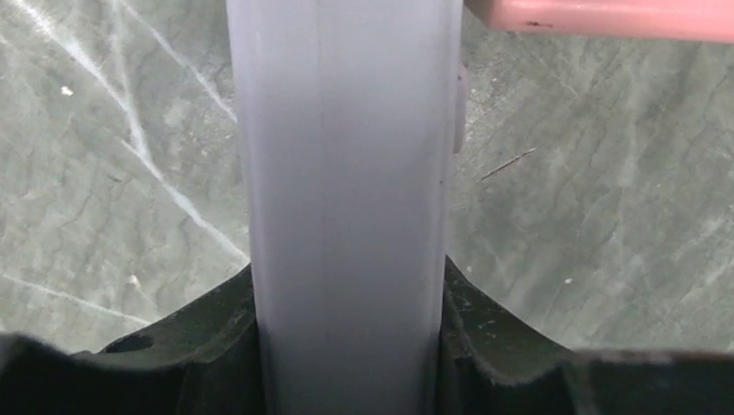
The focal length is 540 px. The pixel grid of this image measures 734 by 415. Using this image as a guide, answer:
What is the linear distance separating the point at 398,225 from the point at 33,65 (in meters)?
0.118

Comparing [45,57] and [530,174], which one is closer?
[45,57]

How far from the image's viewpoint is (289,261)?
0.289 feet

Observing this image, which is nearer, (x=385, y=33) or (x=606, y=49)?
(x=385, y=33)

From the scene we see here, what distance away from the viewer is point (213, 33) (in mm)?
143

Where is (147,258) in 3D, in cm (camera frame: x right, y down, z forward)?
(-6.9, 1.6, 17.3)

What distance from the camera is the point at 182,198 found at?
0.538 feet

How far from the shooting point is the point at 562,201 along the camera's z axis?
17.1 centimetres

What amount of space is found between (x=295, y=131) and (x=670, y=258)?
0.519ft

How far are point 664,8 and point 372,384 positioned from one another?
0.078 m

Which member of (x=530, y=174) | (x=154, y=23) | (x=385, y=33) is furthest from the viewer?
(x=530, y=174)

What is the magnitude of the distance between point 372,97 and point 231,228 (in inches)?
4.12

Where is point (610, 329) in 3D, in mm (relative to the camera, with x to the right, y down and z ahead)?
(89, 44, 196)

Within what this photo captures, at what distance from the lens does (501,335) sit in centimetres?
8.2

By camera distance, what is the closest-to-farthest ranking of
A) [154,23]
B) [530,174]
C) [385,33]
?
[385,33] → [154,23] → [530,174]

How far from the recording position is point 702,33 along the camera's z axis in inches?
3.37

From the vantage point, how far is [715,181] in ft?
0.559

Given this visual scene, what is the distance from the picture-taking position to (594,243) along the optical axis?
179mm

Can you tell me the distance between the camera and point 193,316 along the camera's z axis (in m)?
0.091

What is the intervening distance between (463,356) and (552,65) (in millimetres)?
107

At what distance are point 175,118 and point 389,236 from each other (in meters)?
0.093

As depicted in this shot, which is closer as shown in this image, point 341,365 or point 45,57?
point 341,365

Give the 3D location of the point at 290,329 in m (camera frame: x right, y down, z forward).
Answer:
(-0.013, 0.020, 0.092)
